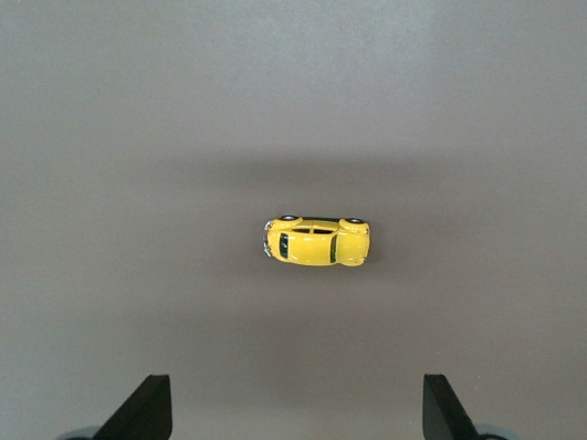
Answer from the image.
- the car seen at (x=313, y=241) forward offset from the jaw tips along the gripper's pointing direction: 258 mm
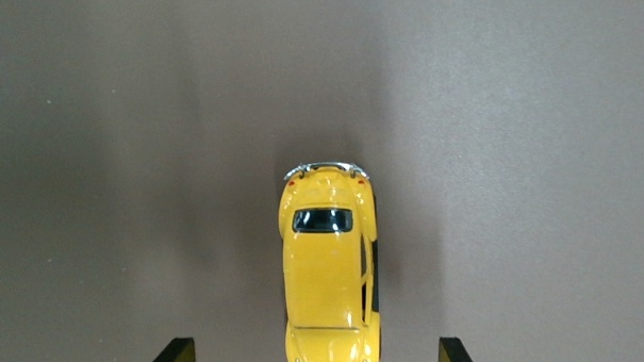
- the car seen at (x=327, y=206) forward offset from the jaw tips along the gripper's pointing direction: 20 mm
